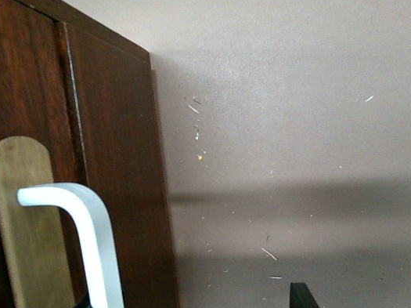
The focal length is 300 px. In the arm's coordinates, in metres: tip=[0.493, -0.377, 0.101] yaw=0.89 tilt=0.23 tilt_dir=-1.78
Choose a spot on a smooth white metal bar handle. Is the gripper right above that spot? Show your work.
Smooth white metal bar handle: at (95, 271)
Going straight down, the gripper lands at: (232, 227)
Gap right in the image ≈ -0.031 m
Gap up in the image ≈ 0.034 m (measured parallel to the ground, though from here the point appears below the landing spot)
Image right, in the arm's axes = (cos(yaw), sin(yaw)) = (cos(0.89), sin(0.89)) = (0.629, 0.777)
Image up, in the arm's axes = (-sin(yaw), cos(yaw)) = (-0.777, 0.629)
Move = gap right × image right + gap up × image up = -0.031 × (0.629, 0.777) + 0.034 × (-0.777, 0.629) = (-0.046, -0.003) m
Goal = tip + move = (0.493, -0.377) + (-0.046, -0.003) = (0.447, -0.380) m
Distance to move = √((-0.046)² + (-0.003)²) = 0.046 m
Lined up (within 0.02 m)? 0.046 ≥ 0.02, so no
